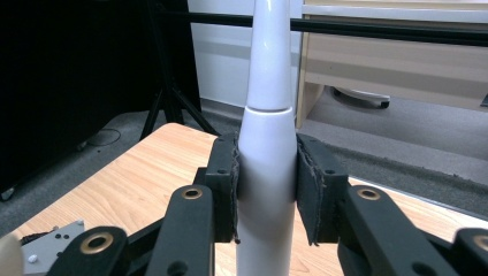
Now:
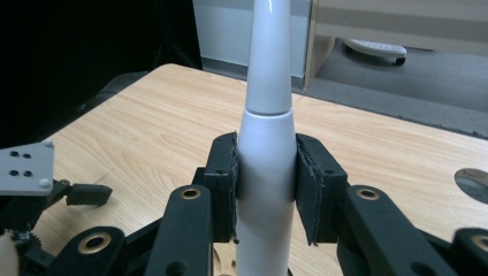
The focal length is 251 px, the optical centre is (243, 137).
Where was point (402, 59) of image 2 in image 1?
[386, 102]
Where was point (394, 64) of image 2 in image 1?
[379, 107]
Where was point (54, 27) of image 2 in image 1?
[65, 73]
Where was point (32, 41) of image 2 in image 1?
[43, 87]
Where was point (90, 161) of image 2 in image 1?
[101, 220]
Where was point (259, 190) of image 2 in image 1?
moved
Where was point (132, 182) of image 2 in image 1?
hidden
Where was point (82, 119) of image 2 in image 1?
[94, 177]
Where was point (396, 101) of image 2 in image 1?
[382, 143]
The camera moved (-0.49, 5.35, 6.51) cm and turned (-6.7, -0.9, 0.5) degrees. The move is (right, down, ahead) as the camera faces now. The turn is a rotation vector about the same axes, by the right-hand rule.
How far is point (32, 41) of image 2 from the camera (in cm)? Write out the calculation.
Match in image 1: (43, 87)
Lens distortion: small
Without the rotation = (43, 87) rotated by (6.7, 0.9, -0.5) degrees = (43, 58)
Parallax in y = 58 - 41 = 17 px
Pixels from centre = 58 - 137 = -79 px
Depth = (focal length * move down - pixels from centre * move ahead) / parallax = (251 * 5.35 - (-79) * 6.51) / 17 = (1342.85 - (-514.29)) / 17 = 1857.14 / 17 = 109.2 cm
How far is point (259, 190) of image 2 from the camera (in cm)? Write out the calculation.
Match in image 1: it moved, so can't triangulate
Depth by eye: about 9.0 cm
